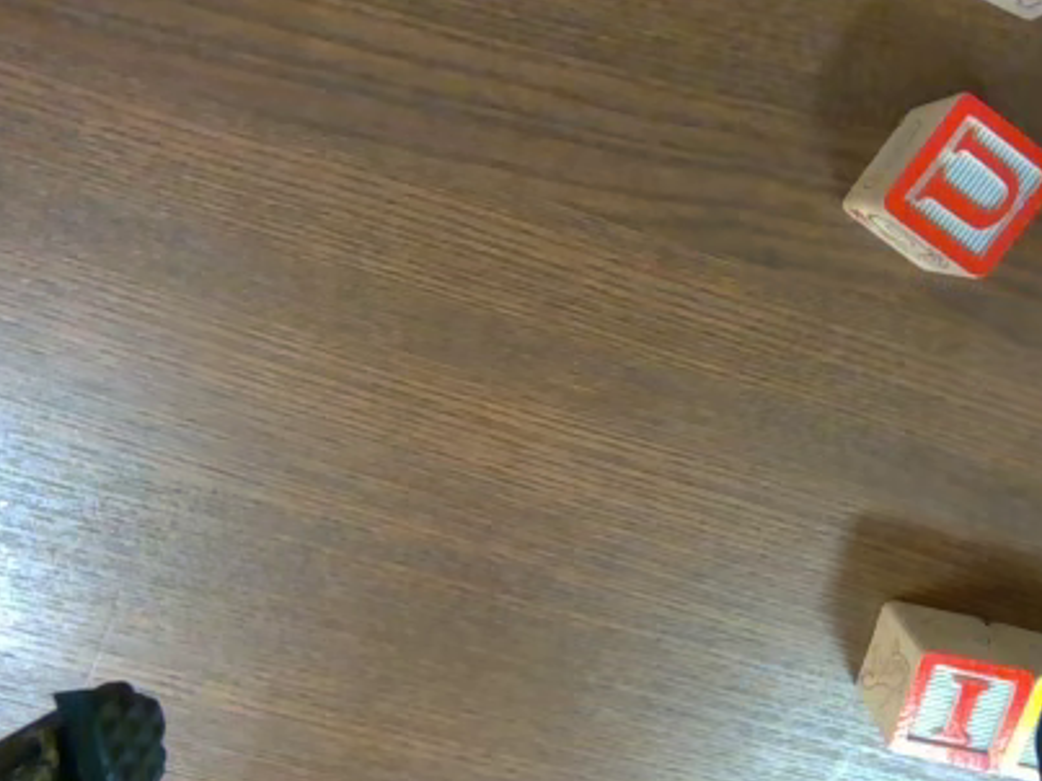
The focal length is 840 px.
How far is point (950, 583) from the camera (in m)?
0.238
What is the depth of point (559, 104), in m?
0.211
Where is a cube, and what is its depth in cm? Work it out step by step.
Position in the image: (955, 184)
Edges: (889, 138), (1016, 236)
Size in the image = √((1016 − 889)² + (236 − 138)²) = 160 px
Actual size ≈ 3.8 cm
Depth = focal length × actual size / size in the image = 840 × 3.8 / 160 = 19.9 cm
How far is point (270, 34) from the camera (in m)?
0.209
